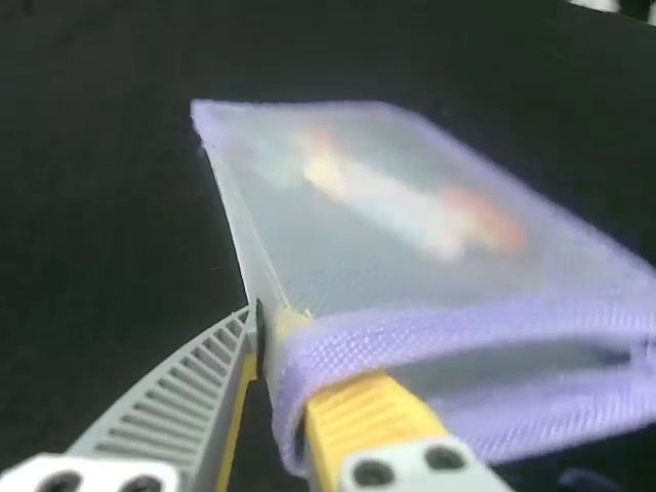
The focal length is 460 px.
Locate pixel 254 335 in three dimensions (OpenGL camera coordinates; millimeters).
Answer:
(-16, -26, -123)

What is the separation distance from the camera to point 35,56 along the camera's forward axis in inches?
10.63

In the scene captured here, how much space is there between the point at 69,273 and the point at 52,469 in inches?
8.56

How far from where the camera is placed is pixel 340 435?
0.283 ft

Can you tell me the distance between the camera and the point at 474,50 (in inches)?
11.90

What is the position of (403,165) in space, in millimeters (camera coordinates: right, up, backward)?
(50, 42, -267)

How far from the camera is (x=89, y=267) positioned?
0.867 feet

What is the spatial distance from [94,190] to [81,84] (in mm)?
63

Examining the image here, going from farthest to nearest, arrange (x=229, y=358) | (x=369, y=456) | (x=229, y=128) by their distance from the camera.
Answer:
(x=229, y=128), (x=229, y=358), (x=369, y=456)

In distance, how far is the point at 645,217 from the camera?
30.7cm

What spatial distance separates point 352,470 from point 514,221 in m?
0.228

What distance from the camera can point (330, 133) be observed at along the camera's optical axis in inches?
10.53

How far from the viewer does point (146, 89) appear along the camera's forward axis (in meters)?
0.277

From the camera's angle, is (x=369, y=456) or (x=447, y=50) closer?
(x=369, y=456)

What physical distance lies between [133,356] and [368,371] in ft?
0.657

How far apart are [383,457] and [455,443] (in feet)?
0.042

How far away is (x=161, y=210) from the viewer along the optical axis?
27.2cm

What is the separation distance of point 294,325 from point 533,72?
0.900ft

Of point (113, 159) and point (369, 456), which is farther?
point (113, 159)

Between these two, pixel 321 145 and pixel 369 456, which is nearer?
pixel 369 456

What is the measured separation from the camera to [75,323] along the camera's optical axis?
0.261 m

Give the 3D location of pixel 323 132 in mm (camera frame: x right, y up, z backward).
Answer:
(4, 61, -267)

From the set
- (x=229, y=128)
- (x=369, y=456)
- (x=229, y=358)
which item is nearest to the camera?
(x=369, y=456)
